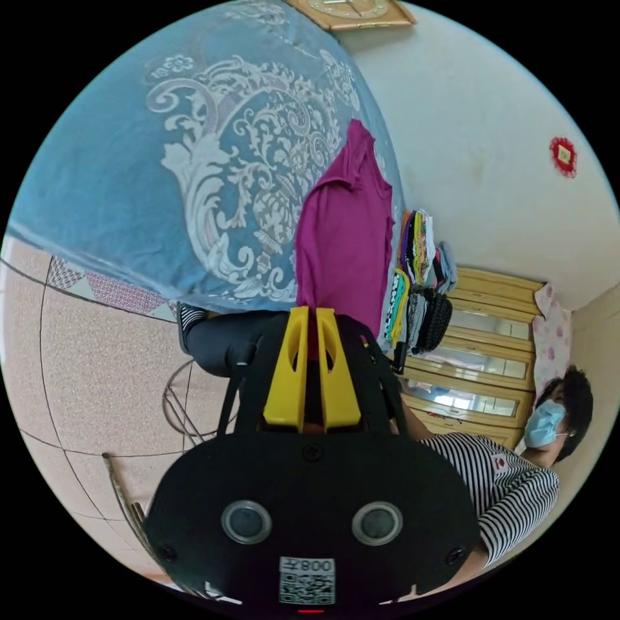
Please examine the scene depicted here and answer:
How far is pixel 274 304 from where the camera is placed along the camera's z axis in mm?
417

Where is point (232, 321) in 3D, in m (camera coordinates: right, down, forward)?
(-0.233, 0.014, 0.498)

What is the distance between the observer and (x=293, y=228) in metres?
0.394

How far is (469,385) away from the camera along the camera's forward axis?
7.274 ft

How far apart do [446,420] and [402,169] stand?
11.855 ft

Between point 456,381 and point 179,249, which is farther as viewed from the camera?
point 456,381

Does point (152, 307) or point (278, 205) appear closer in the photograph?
point (278, 205)

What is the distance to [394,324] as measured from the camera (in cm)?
149.1

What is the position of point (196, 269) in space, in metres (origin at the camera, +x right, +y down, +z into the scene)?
(-0.181, -0.074, 0.245)

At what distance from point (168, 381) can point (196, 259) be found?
1191mm

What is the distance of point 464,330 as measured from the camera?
2.397 m

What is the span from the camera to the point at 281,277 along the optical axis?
1.240 ft

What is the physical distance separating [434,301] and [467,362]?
1.507 meters

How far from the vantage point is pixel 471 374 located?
223.2cm

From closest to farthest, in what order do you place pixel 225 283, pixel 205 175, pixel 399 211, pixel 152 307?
1. pixel 205 175
2. pixel 225 283
3. pixel 152 307
4. pixel 399 211

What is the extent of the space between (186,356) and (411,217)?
2.351m

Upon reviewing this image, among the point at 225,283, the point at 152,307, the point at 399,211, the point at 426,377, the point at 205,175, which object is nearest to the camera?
the point at 205,175

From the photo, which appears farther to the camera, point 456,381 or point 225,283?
point 456,381

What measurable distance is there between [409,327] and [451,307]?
0.556 metres

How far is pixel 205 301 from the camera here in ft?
1.292

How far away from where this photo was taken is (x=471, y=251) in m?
2.076

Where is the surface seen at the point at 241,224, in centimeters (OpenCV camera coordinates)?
(-12.2, -15.9, 27.6)

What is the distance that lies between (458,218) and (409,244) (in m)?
1.036
